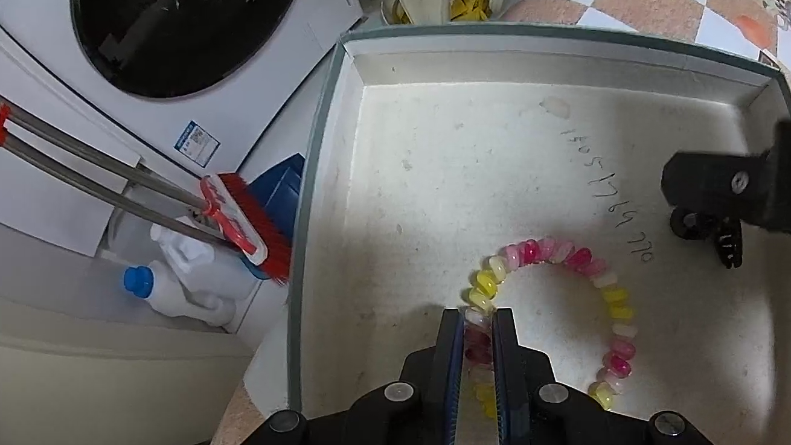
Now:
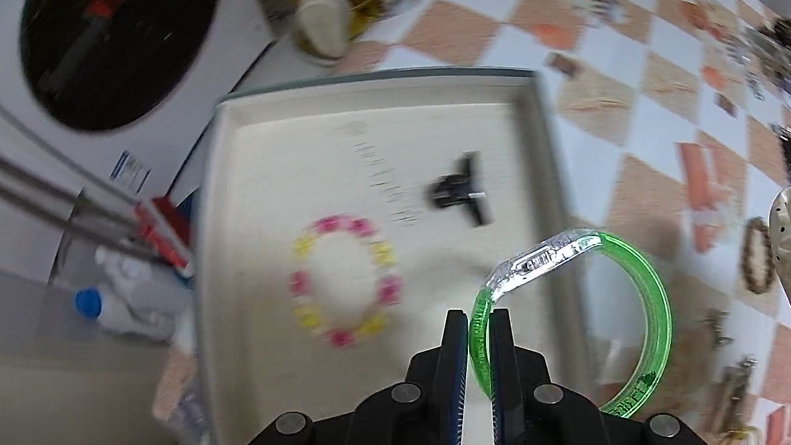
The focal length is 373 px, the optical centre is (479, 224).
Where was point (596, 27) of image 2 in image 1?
[784, 29]
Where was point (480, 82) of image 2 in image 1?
[722, 72]
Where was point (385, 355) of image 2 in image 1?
hidden
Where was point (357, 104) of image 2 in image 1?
[559, 74]
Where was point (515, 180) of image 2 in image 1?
hidden
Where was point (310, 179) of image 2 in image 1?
[491, 176]
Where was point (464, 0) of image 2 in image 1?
out of view
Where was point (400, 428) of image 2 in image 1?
on the gripper
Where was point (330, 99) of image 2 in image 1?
[523, 60]
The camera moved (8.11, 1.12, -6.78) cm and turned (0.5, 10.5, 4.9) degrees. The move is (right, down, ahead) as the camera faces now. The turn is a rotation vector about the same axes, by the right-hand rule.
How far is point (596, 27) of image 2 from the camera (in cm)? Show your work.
In image 1: (784, 29)
Lens distortion: too large to triangulate
Estimated depth ≈ 29.5 cm
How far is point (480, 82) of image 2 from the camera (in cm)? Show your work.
In image 1: (722, 72)
Lens distortion: too large to triangulate
Estimated depth ≈ 22.6 cm
